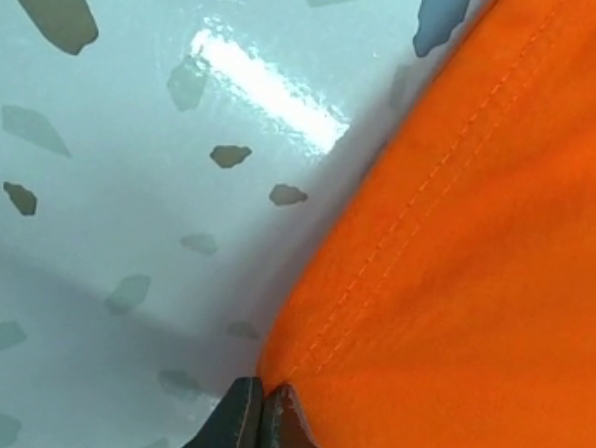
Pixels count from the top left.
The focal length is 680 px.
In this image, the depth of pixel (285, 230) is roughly 16.0 cm.
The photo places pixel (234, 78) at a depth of 14.9 cm.
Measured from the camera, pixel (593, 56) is 17.2 cm away.
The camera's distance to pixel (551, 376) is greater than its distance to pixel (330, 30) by 3.2 cm.
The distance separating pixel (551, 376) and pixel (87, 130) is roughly 13.8 cm.
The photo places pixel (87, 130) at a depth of 14.2 cm.
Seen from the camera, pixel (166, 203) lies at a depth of 15.0 cm.
